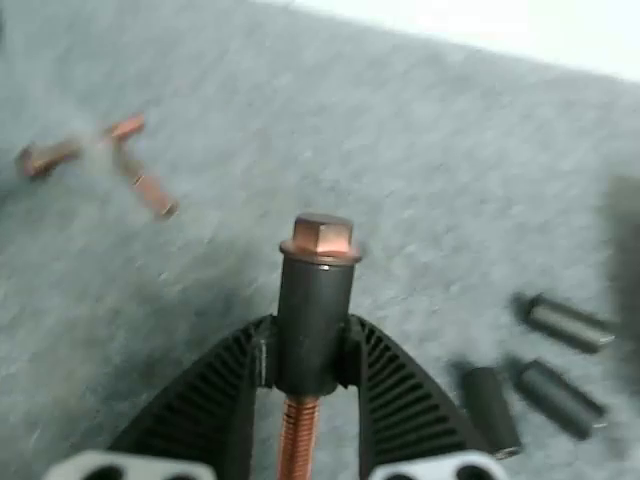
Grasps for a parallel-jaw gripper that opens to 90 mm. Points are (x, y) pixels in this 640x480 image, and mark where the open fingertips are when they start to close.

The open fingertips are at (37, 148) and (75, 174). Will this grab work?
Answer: Yes

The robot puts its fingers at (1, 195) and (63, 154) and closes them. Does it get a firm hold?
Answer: No

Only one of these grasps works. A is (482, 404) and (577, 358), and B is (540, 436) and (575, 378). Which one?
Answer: B

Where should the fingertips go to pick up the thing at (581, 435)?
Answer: [[538, 432], [567, 373]]

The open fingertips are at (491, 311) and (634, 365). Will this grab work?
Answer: Yes

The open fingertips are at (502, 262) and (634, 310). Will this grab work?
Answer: No

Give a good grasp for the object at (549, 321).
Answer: [[555, 362], [568, 301]]

